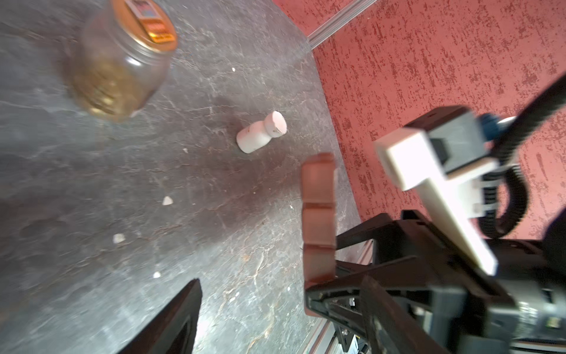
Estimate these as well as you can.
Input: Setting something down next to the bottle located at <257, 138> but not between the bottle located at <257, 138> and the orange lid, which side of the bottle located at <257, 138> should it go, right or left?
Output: Right.
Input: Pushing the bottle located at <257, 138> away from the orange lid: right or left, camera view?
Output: Right.
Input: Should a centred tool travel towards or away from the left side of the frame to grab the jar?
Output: Towards.
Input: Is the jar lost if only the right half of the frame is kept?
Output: Yes.
